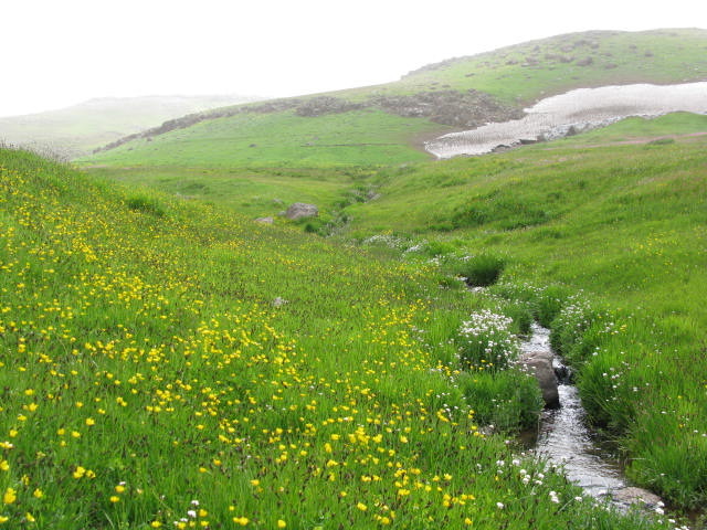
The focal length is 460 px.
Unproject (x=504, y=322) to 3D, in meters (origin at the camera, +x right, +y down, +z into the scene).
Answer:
(3.80, 1.46, 11.57)

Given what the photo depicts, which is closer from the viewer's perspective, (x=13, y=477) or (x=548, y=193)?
(x=13, y=477)

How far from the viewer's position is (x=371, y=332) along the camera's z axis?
9977 millimetres

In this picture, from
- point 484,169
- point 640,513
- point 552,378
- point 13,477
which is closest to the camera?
point 13,477

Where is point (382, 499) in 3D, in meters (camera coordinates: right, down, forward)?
(0.27, 2.18, 4.27)

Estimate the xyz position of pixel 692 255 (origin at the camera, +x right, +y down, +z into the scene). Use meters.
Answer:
(10.84, -0.30, 14.70)

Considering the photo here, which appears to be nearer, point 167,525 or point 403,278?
point 167,525

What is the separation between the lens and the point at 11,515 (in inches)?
130

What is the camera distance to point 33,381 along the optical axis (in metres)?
5.11

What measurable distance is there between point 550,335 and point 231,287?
29.2 feet

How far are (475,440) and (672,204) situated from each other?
1948cm

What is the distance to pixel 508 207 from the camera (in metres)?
28.8

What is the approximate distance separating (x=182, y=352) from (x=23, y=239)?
608 centimetres

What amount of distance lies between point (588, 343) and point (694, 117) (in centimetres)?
8048

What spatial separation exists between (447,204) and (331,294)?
2159cm

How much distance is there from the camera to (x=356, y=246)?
2503 cm

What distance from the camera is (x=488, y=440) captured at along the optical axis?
6.23 metres

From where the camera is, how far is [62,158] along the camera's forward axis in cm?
2362

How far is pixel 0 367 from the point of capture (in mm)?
5320

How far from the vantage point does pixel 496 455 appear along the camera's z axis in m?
5.89

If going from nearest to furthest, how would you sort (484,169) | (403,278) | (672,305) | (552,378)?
(552,378), (672,305), (403,278), (484,169)

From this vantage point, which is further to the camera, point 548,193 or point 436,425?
point 548,193

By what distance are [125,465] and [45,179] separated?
15782 mm
